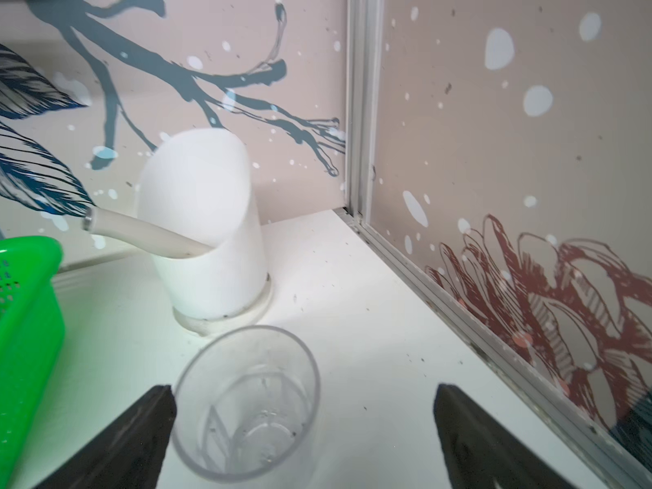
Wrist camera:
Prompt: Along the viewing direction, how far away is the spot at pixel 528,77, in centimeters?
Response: 26.1

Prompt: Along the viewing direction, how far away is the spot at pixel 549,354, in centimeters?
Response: 30.7

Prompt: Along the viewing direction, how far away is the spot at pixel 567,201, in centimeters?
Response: 25.9

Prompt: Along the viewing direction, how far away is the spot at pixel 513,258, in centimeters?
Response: 31.6

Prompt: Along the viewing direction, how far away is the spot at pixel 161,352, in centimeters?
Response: 26.7

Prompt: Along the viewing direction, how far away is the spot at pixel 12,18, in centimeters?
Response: 29.2

